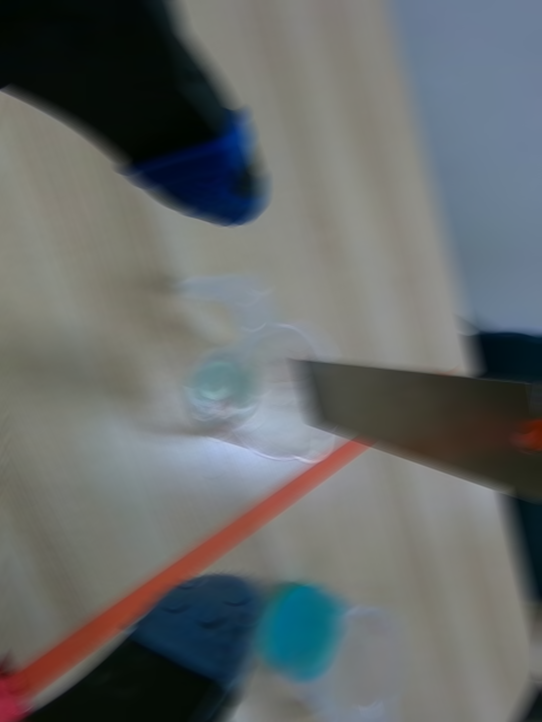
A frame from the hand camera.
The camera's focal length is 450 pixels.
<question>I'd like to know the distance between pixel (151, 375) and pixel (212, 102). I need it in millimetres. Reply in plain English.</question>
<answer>The real-world distance between pixel (151, 375) and pixel (212, 102) is approximately 275 millimeters.</answer>
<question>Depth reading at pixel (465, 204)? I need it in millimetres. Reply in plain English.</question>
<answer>The distance between the lens and pixel (465, 204) is 1023 millimeters.</answer>
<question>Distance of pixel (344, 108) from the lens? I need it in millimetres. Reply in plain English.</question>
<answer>From where the picture was taken, pixel (344, 108) is about 474 millimeters away.</answer>
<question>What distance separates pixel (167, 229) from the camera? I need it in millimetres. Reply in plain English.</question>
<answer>The image puts pixel (167, 229) at a depth of 349 millimeters.</answer>
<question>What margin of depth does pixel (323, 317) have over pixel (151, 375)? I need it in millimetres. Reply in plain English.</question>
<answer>Along the depth axis, pixel (323, 317) lies beyond pixel (151, 375) by 107 millimeters.</answer>
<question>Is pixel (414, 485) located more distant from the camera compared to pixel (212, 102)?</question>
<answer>Yep</answer>
